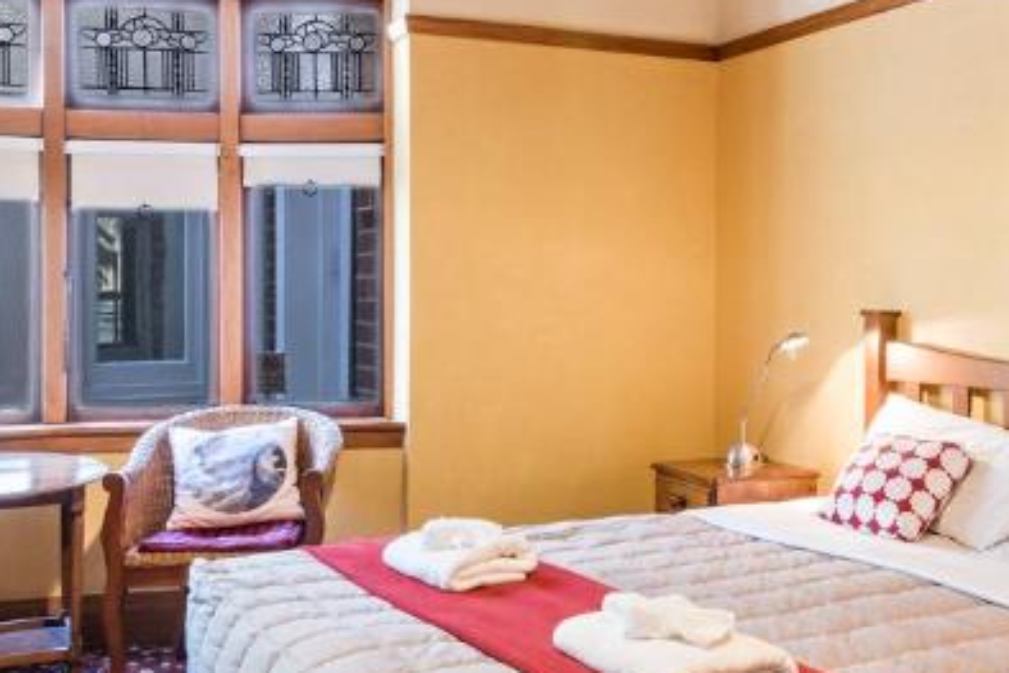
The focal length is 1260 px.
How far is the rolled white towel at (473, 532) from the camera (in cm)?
312.7
